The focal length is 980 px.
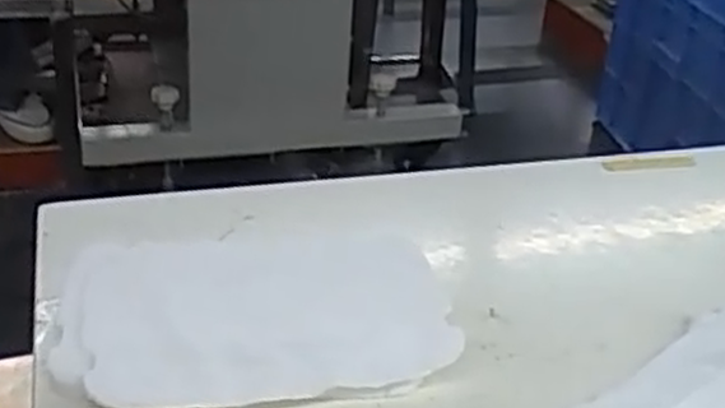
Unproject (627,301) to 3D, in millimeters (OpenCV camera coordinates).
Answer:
(155, 57, 574)

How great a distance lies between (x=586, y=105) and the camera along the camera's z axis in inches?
97.77

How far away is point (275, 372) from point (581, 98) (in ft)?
6.957

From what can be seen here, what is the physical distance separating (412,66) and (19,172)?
1.164m

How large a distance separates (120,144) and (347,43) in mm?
523

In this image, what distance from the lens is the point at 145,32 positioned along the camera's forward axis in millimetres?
2454

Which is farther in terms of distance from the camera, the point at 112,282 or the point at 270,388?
the point at 112,282

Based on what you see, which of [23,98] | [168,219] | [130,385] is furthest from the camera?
[23,98]

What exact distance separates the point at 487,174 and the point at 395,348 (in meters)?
0.230

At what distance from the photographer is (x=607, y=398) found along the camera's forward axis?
50.1 centimetres

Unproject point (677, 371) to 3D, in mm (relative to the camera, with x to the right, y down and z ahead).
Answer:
(164, 87, 513)

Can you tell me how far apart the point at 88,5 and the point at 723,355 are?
2298mm

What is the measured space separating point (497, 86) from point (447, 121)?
52.5cm

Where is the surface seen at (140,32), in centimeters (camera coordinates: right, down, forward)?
(-56.2, -43.5, 246.4)

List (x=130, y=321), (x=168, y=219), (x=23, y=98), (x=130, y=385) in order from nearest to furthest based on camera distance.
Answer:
(x=130, y=385)
(x=130, y=321)
(x=168, y=219)
(x=23, y=98)

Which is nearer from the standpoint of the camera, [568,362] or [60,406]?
[60,406]

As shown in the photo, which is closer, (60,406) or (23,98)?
(60,406)

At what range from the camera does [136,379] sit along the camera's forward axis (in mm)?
475

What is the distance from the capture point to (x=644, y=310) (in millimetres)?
565

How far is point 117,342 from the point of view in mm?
500

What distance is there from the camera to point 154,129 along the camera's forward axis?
203.4cm

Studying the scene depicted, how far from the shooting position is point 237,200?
64.8 cm

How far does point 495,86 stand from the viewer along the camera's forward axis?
2.663 m
